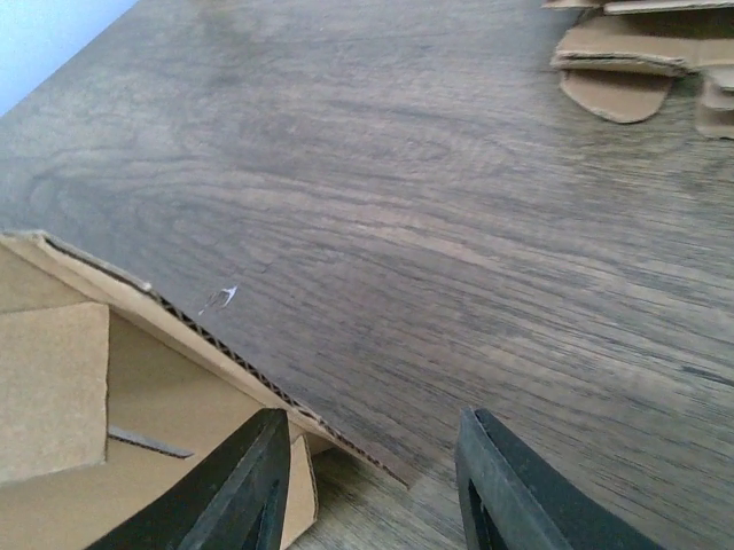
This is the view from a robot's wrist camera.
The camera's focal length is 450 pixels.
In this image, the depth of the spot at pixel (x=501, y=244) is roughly 18.7 centimeters.
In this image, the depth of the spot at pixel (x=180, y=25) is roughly 48.7 centimeters.
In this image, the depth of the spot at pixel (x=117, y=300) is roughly 6.8 centimeters.
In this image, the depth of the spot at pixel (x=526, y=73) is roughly 24.2 centimeters.
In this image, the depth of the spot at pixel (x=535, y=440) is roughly 14.1 centimeters.
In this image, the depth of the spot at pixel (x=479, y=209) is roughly 20.1 centimeters.
